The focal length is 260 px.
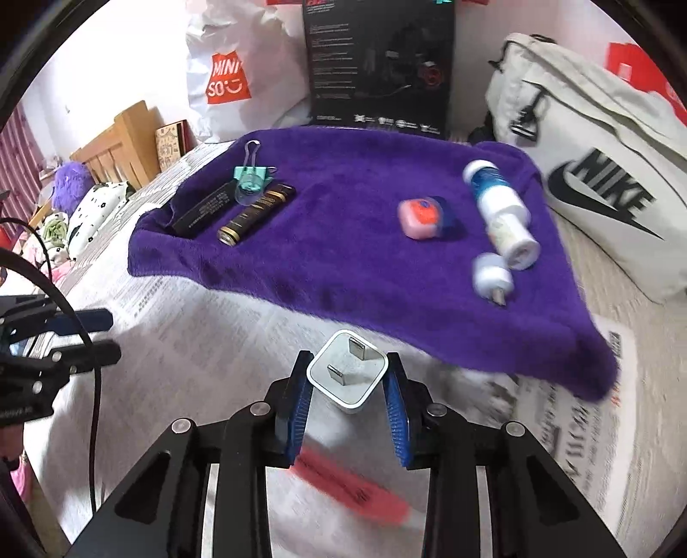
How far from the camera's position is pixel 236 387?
0.432ft

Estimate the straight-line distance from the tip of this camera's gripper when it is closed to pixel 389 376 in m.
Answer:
0.033

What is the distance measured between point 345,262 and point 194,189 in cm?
17.7

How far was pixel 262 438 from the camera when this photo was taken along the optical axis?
0.220ft

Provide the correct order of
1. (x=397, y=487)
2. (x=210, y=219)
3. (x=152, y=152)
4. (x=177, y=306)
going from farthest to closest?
(x=152, y=152) → (x=210, y=219) → (x=177, y=306) → (x=397, y=487)

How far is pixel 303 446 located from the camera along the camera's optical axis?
0.112 m

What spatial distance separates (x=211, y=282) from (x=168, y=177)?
11.87 inches

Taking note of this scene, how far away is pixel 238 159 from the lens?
0.257 m

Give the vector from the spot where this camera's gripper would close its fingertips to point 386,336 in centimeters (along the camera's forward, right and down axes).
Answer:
(1.7, 2.0, -1.1)

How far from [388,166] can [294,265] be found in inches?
7.09

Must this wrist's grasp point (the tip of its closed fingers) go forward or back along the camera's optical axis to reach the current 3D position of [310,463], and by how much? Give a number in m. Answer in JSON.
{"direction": "back", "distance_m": 0.031}

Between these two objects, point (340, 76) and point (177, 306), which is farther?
point (340, 76)

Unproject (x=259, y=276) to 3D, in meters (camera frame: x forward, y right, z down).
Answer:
(0.144, -0.051, -0.009)

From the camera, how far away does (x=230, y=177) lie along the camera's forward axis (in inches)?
9.78

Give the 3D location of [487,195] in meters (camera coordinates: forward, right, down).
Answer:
(0.178, 0.109, -0.076)

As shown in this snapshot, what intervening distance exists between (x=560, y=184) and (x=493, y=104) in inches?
6.18

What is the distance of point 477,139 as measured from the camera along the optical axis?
30.7 centimetres

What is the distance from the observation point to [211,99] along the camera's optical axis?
0.284 meters

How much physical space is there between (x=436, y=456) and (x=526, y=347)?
0.082 metres

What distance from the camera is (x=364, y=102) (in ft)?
1.015

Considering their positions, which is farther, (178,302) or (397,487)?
(178,302)

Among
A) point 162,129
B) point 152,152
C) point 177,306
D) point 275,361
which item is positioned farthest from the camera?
point 152,152

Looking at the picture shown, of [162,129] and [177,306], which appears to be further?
[162,129]

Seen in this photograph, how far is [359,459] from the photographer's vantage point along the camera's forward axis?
0.354ft

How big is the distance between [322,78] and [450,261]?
0.335 m

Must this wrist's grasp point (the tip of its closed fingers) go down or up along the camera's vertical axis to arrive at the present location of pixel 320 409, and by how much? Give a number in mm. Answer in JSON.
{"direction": "down", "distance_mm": 23}

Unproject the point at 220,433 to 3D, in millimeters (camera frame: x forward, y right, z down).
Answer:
(69, -42, 46)
